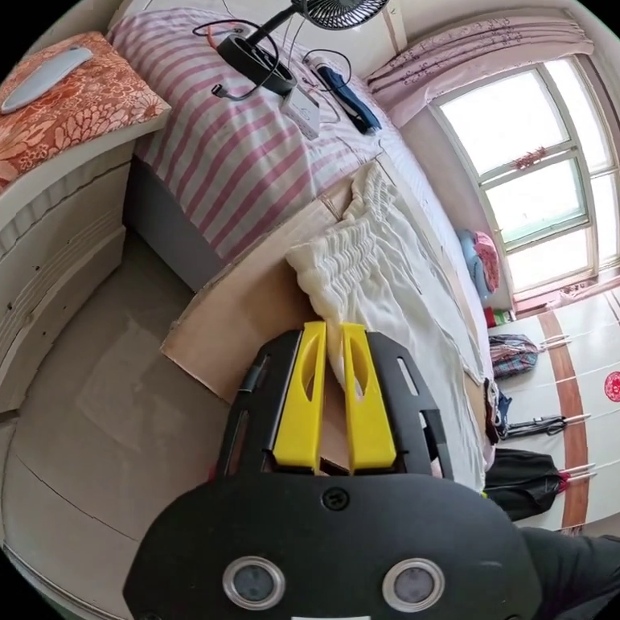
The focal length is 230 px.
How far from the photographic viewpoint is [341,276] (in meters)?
0.282

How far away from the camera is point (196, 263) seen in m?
0.689

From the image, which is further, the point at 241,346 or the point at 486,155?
the point at 486,155

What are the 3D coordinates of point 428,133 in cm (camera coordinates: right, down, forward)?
(129.8, -206.3, 191.7)

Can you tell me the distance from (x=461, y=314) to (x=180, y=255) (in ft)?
3.914

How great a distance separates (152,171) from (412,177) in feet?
5.412

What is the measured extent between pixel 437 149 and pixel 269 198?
9.200 ft

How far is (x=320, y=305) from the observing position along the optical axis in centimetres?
24.2

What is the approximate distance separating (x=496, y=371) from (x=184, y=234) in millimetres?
3343

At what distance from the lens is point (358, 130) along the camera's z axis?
2.589 ft

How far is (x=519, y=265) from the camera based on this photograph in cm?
260.2

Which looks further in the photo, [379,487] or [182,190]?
[182,190]

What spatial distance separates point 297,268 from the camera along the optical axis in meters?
0.246

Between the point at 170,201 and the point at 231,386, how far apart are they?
596 millimetres

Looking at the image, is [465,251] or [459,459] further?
[465,251]

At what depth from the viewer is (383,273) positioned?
38.2 cm

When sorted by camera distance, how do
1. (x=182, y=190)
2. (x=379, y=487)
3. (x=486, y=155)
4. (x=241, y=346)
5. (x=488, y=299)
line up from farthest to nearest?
(x=488, y=299), (x=486, y=155), (x=182, y=190), (x=241, y=346), (x=379, y=487)

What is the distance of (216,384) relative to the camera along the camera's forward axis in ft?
0.584

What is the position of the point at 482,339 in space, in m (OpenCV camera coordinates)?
(1.535, 0.248, 1.649)

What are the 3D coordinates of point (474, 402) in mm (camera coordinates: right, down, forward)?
(722, 401, 776)

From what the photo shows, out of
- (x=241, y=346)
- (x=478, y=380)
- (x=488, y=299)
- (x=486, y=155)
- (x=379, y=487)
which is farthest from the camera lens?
(x=488, y=299)

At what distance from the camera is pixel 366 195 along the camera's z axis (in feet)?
1.426

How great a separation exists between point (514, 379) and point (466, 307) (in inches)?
86.66
